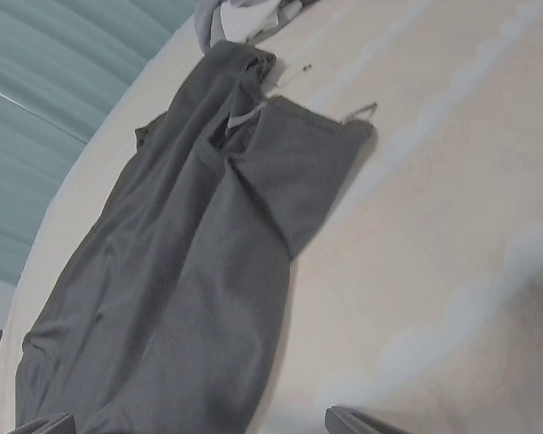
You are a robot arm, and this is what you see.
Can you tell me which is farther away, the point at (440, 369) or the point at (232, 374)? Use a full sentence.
Seen from the camera, of the point at (440, 369) and the point at (232, 374) the further one is the point at (232, 374).
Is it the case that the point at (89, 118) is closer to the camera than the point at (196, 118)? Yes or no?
no
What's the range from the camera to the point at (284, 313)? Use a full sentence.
As far as I can tell, the point at (284, 313) is 119 millimetres from the camera.
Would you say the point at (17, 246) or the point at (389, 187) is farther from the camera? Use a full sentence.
Of the point at (17, 246) and the point at (389, 187), the more remote from the camera is the point at (17, 246).
